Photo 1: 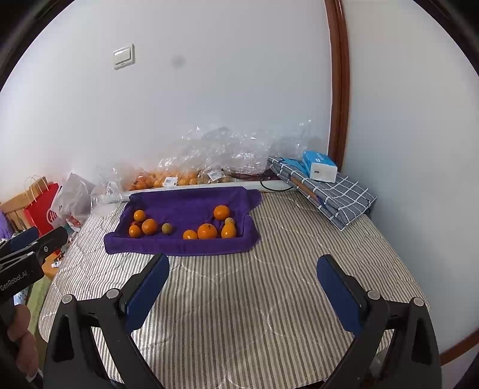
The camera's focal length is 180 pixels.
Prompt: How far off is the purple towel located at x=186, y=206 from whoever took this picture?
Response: 505 millimeters

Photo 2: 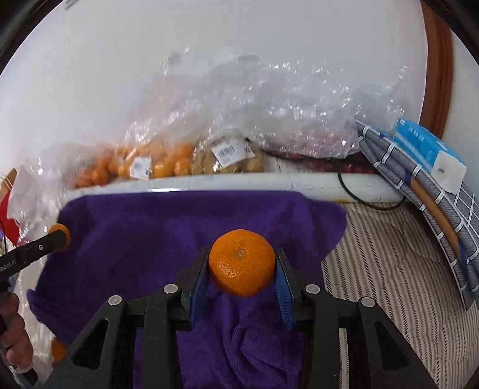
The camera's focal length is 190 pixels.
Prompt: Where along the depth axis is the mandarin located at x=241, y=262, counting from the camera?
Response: 95 millimeters

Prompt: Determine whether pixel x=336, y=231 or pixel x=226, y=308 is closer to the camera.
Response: Pixel x=226, y=308

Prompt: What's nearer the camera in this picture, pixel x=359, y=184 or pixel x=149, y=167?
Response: Pixel x=359, y=184

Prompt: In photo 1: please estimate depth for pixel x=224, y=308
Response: 270 millimeters

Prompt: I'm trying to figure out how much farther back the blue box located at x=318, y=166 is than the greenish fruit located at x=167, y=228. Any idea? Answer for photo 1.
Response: 103 millimeters

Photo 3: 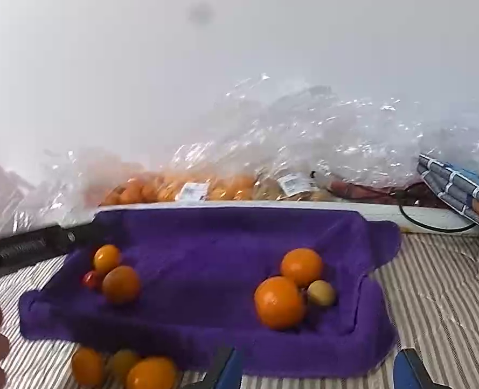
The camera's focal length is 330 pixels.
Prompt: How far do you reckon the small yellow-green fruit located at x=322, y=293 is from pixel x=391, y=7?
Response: 474 millimeters

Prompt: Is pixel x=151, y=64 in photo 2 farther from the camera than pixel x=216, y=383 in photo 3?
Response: Yes

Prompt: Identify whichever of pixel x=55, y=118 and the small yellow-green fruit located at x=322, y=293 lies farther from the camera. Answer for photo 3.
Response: Pixel x=55, y=118

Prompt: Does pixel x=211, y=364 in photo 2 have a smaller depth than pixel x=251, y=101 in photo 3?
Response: Yes

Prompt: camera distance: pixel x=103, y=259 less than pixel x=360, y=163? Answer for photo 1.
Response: Yes

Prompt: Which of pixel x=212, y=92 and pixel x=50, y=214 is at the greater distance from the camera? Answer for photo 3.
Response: Pixel x=212, y=92

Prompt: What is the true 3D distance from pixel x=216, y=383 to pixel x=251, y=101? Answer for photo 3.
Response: 508 millimeters

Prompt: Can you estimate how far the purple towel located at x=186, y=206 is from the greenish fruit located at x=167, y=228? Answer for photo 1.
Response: 110 millimeters

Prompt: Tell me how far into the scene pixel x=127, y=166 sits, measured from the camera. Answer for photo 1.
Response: 524 millimeters

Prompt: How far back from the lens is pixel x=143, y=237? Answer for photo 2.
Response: 205 millimeters

